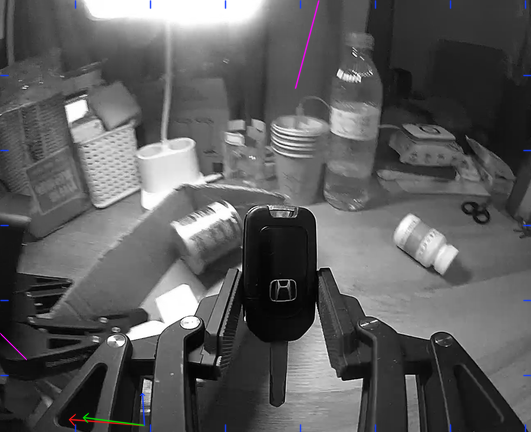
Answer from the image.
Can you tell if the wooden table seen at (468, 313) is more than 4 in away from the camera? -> yes
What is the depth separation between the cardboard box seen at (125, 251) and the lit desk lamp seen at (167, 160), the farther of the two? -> Roughly 5.1 in farther from the camera.
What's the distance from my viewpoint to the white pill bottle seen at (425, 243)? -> It's about 9.2 in away.
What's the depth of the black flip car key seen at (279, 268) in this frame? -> The depth is 4.3 in.
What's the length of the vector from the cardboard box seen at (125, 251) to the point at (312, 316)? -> 7.1 in
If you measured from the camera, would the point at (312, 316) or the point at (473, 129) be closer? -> The point at (312, 316) is closer.
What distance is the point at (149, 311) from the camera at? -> The point at (149, 311) sits about 8.5 in away.
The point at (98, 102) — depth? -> That's 11.0 in.
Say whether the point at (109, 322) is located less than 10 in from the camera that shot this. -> yes
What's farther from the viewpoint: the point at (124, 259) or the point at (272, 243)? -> The point at (124, 259), I'd say.
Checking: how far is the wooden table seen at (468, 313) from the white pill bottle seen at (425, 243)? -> Roughly 3.8 in in a straight line.
